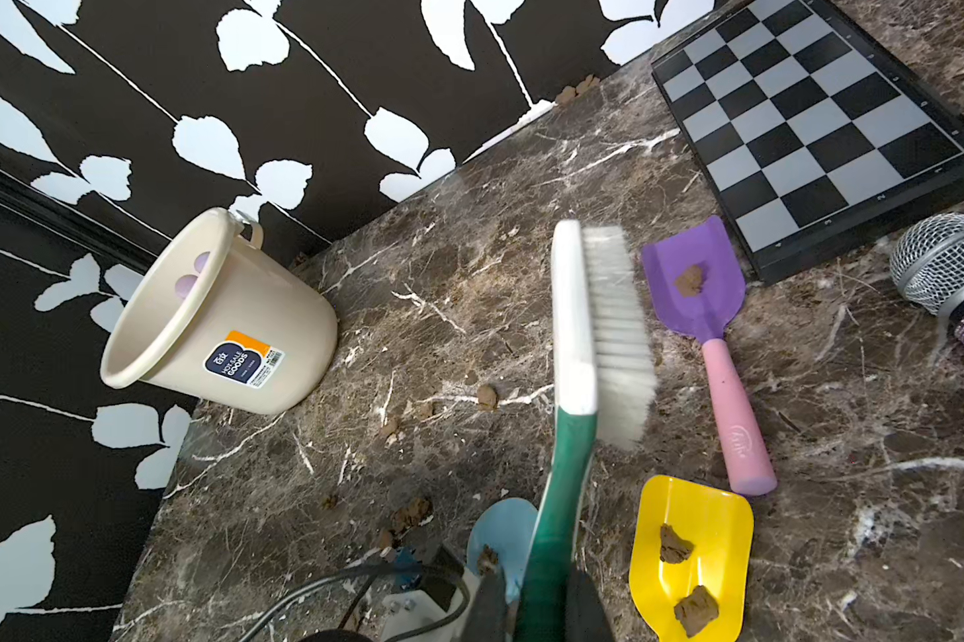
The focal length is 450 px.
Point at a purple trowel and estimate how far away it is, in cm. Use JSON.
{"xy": [699, 297], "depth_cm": 34.6}
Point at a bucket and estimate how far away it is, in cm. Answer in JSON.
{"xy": [236, 344], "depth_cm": 49.0}
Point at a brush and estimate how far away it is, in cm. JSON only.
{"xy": [607, 382], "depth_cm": 12.1}
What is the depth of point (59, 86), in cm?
57.0
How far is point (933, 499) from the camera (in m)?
0.237
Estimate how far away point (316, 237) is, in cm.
79.4
